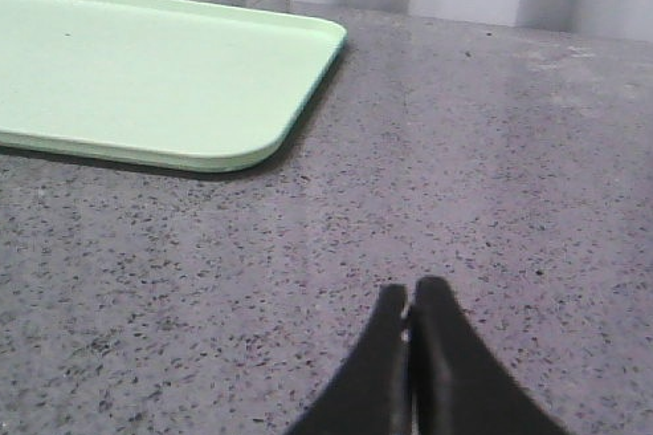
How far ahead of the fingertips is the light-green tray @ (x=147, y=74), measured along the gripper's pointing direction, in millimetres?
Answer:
315 millimetres
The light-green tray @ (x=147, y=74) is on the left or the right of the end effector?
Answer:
left
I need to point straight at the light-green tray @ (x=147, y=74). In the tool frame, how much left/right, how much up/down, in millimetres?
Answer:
173 millimetres left and 31 millimetres down
